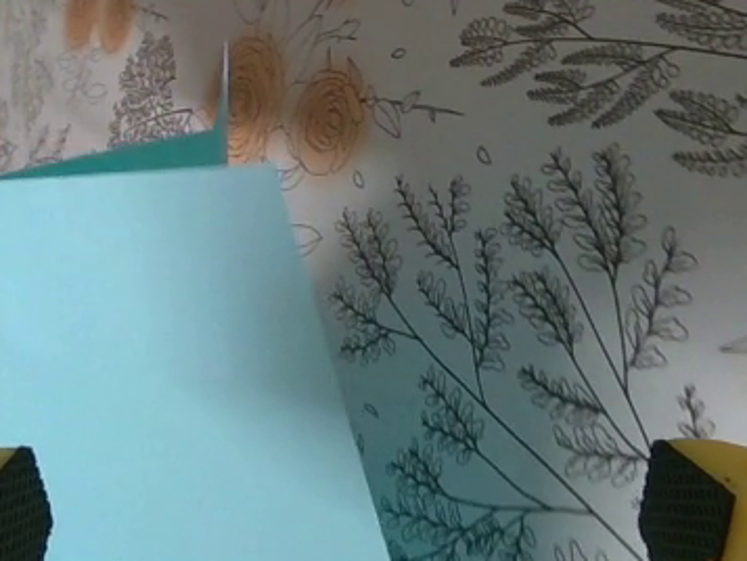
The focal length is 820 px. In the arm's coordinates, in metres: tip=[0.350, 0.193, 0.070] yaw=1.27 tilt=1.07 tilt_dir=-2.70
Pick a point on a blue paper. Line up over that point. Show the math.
Blue paper: pixel (155, 358)
Spot straight below the gripper: (629, 453)
Gap right in the image: about -0.037 m
Gap up in the image: about 0.016 m
Image right, in the arm's axes = (cos(yaw), sin(yaw)) = (cos(1.27), sin(1.27)) = (0.296, 0.955)
Image up, in the arm's axes = (-sin(yaw), cos(yaw)) = (-0.955, 0.296)
Move = gap right * image right + gap up * image up = -0.037 * (0.296, 0.955) + 0.016 * (-0.955, 0.296) = (-0.026, -0.031) m
Target = tip + move = (0.350, 0.193) + (-0.026, -0.031) = (0.324, 0.162) m
Distance to move = sqrt((-0.026)^2 + (-0.031)^2) = 0.040 m
Lined up already (within 0.02 m)? 0.040 >= 0.02, so no
